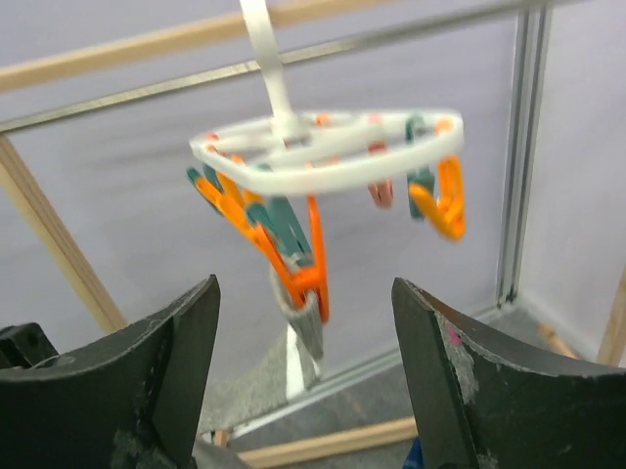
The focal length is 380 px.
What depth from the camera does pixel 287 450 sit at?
1.887 feet

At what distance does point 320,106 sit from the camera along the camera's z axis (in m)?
0.52

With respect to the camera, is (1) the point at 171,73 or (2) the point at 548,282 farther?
(2) the point at 548,282

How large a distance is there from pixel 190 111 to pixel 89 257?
0.24 metres

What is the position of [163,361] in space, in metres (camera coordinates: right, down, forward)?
(-0.035, 0.029, 0.089)

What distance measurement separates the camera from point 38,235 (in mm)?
335

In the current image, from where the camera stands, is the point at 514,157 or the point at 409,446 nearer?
the point at 409,446

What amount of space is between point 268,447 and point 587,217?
0.61 m

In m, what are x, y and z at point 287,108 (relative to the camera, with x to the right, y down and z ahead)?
(-0.018, -0.094, 0.285)

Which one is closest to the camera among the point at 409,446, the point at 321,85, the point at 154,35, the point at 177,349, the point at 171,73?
the point at 177,349

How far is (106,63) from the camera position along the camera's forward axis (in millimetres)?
275

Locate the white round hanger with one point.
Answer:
(323, 156)

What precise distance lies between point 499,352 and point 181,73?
1.542 feet

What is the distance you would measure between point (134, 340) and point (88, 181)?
0.46 m

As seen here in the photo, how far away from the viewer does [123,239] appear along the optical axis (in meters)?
0.52

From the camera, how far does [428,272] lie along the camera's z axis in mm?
734

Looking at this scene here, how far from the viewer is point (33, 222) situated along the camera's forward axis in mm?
329

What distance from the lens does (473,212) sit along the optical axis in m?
0.70
